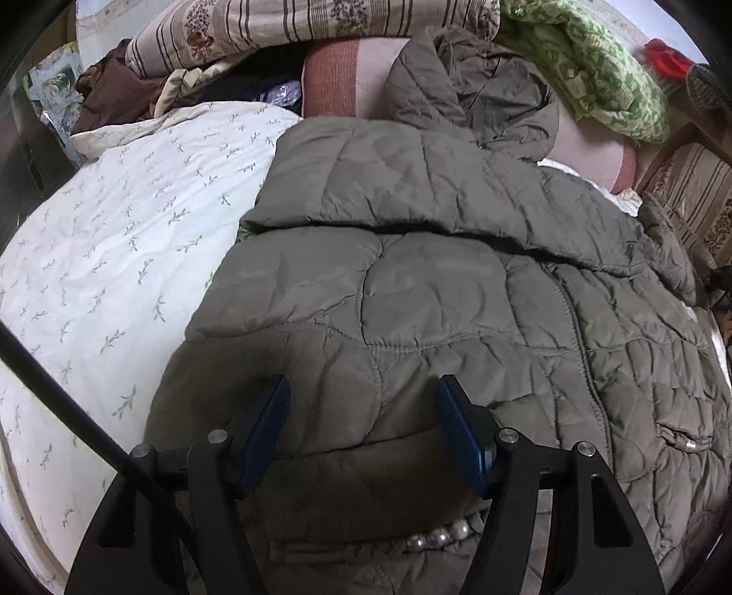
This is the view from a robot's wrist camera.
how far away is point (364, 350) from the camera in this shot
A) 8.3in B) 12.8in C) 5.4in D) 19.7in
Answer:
C) 5.4in
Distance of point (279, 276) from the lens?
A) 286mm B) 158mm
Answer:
B) 158mm
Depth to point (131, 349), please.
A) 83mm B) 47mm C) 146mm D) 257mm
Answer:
C) 146mm
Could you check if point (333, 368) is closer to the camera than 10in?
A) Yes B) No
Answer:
A) Yes
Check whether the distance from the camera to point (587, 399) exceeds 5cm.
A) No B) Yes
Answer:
B) Yes
